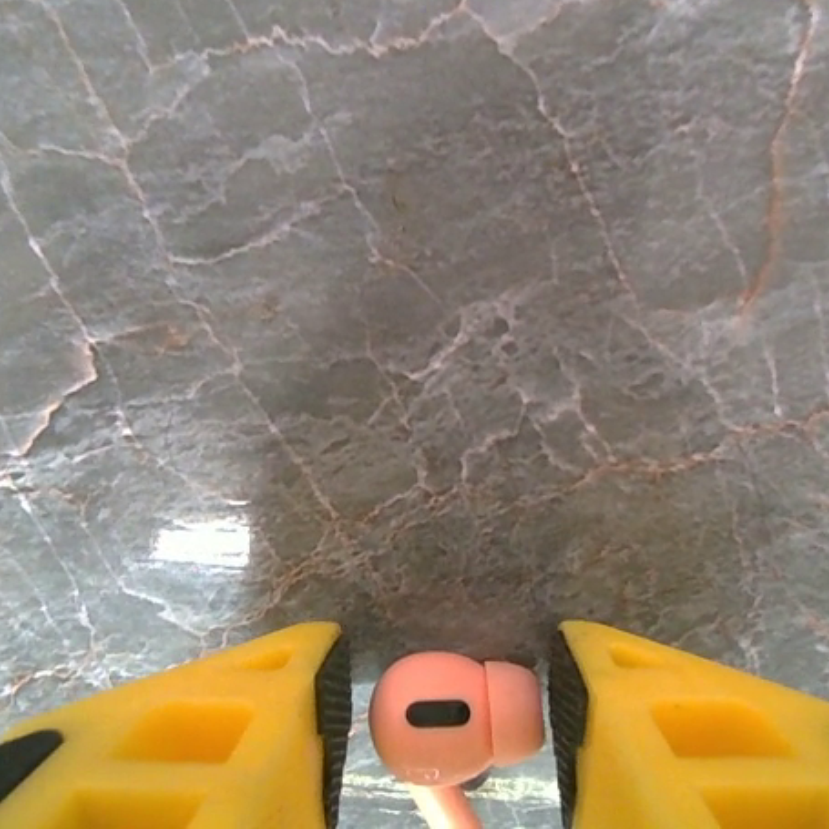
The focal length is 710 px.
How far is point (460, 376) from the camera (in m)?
0.08
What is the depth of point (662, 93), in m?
0.07
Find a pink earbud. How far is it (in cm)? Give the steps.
Position in the image: (450, 718)
Endpoints: (374, 740), (542, 740)
Apparent size = 542 − 374 = 168 px
Physical size ≈ 2.1 cm
Distance from the camera = focal length × physical size / apparent size = 710 × 2.1 / 168 = 8.9 cm
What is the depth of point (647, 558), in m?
0.09
